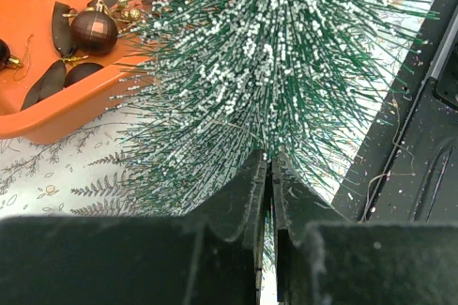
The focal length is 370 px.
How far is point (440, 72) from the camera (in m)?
0.515
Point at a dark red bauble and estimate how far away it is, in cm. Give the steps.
Pixel: (95, 32)
Endpoints: (94, 10), (94, 54)
Span in the image = 54 − 10 = 44 px
Real span ≈ 4.7 cm
Distance from the camera = focal length × real span / span in the image = 370 × 4.7 / 44 = 39.5 cm
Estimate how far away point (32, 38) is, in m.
0.409
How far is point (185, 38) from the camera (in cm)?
13.1
